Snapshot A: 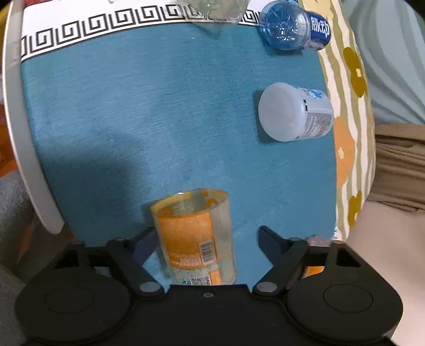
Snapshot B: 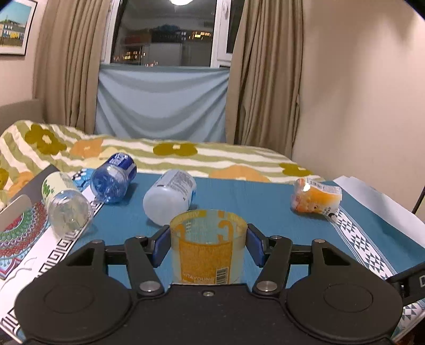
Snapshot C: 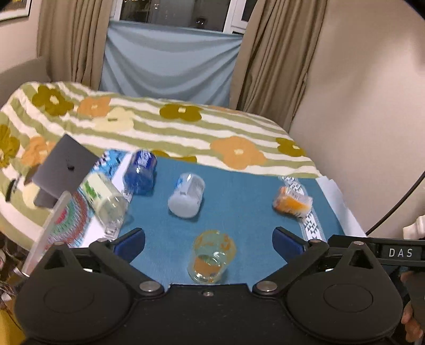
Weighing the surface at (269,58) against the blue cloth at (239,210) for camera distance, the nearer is the blue cloth at (239,210).
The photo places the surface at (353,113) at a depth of 0.847 m.
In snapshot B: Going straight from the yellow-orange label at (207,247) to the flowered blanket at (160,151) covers 1.034 m.
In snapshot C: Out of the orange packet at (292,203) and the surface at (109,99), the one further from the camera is the surface at (109,99).
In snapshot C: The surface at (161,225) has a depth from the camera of 0.365 m.
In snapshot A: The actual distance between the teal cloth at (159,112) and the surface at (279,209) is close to 0.188 m.
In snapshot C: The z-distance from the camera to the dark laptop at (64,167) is 0.566 m.
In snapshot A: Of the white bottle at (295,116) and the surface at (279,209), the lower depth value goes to the white bottle at (295,116).
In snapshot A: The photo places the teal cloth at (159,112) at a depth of 0.154 m.
